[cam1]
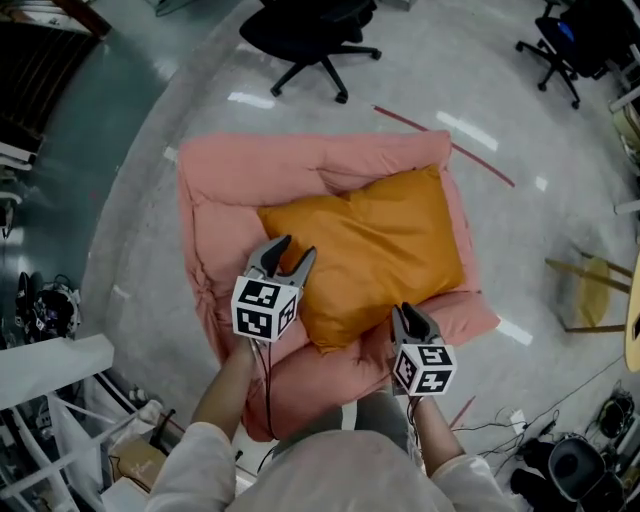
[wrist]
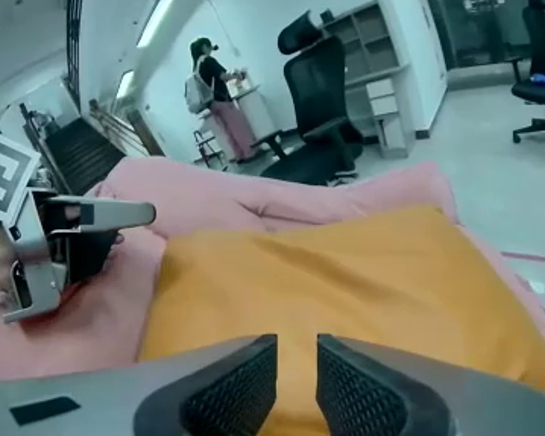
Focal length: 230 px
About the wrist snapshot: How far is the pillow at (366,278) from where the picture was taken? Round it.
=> 0.2 meters
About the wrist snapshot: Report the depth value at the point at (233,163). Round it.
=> 3.1 meters
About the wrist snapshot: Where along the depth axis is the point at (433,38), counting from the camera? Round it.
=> 2.3 meters
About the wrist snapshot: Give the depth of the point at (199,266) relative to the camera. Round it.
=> 0.3 meters
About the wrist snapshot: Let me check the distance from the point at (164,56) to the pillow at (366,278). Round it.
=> 4.8 meters
